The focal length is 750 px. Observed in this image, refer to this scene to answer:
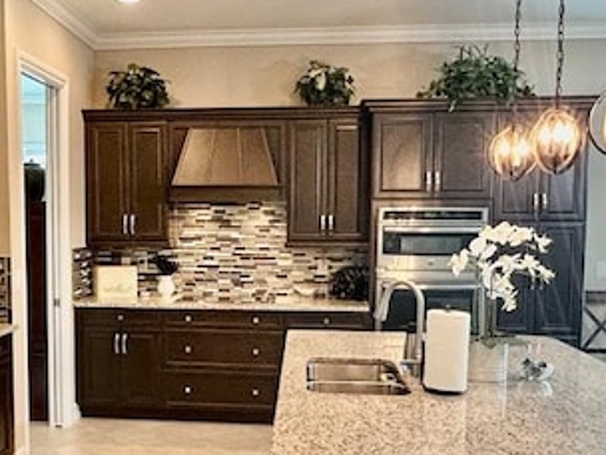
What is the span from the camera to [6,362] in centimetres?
399

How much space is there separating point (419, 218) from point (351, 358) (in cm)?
230

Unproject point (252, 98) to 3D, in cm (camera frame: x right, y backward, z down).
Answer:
(-41, -592, -99)

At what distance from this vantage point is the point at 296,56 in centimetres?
592

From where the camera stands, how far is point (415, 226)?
5.34 metres

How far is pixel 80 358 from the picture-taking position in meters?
5.34

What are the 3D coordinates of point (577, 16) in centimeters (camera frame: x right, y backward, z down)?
(191, -567, -146)

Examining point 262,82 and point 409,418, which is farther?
point 262,82

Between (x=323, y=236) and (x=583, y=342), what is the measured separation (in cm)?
199

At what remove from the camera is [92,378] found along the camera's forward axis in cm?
535

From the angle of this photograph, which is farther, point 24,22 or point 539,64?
point 539,64

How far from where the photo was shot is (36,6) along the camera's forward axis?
15.2 feet

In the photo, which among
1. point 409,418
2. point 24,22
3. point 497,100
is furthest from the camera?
point 497,100

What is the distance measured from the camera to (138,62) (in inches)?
234

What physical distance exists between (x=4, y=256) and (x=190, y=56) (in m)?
2.49

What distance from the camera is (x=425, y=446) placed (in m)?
2.03

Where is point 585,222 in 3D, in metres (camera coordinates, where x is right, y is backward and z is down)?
(1.93, -5.45, -0.02)

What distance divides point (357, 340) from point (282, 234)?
2.26 m

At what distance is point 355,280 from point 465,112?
1423 millimetres

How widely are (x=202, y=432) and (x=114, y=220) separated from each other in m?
1.73

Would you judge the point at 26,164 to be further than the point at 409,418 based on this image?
Yes

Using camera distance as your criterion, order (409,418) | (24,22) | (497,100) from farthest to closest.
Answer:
1. (497,100)
2. (24,22)
3. (409,418)

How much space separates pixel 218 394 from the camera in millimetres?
5324
